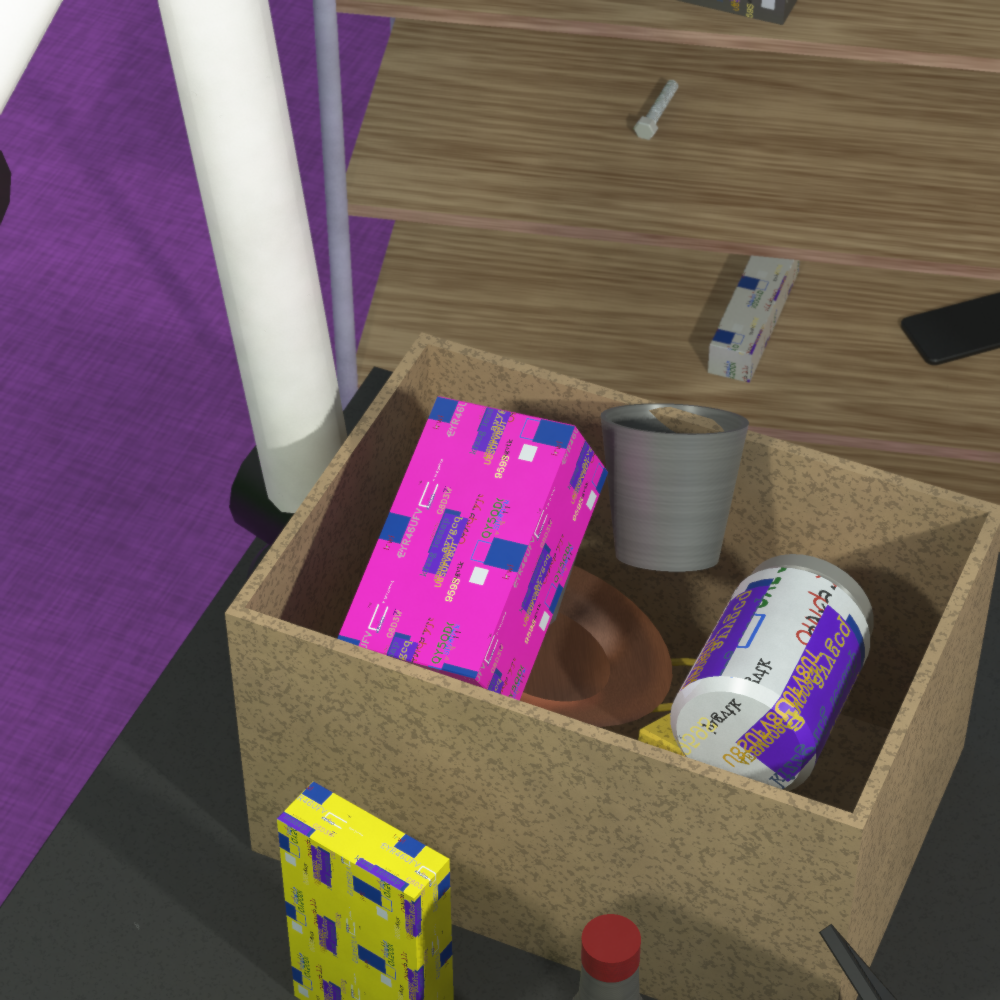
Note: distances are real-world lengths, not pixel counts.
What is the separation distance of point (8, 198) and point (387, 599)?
0.327 m

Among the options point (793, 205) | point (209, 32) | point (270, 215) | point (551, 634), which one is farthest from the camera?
point (793, 205)

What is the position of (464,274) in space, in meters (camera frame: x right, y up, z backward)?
(-0.037, 0.232, -2.831)

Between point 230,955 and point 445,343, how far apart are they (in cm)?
39.8

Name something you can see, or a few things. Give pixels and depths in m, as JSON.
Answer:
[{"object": "box", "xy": [477, 545], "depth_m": 1.555}]

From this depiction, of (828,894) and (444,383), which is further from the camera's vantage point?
(444,383)

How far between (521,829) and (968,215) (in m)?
1.140

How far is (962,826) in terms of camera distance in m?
1.725

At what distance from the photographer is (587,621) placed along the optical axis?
170.0cm

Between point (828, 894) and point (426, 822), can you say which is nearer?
point (828, 894)

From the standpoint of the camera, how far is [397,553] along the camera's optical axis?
157.1 cm

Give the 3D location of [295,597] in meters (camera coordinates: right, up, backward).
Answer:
(-0.121, -0.058, -1.631)

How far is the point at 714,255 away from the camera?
9.349ft

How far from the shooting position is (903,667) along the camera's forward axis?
173.1 centimetres

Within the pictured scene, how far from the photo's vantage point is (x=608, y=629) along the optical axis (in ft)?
5.563

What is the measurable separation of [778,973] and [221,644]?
0.470 meters

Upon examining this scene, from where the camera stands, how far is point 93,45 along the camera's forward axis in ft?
11.545

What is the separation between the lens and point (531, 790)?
154.8cm
